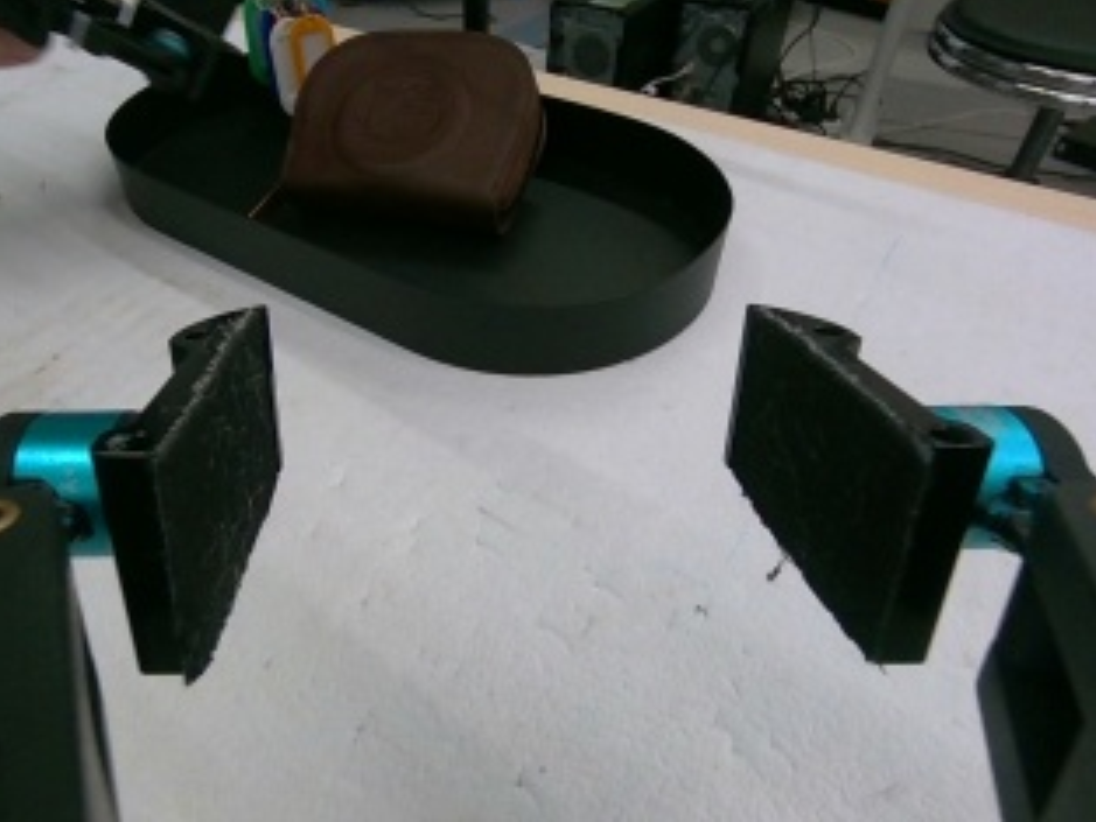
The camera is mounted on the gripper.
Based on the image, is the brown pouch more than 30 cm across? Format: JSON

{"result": false}

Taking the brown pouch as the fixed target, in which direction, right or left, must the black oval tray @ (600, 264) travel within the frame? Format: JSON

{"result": "left"}

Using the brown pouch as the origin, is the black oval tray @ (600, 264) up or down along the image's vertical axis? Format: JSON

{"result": "down"}

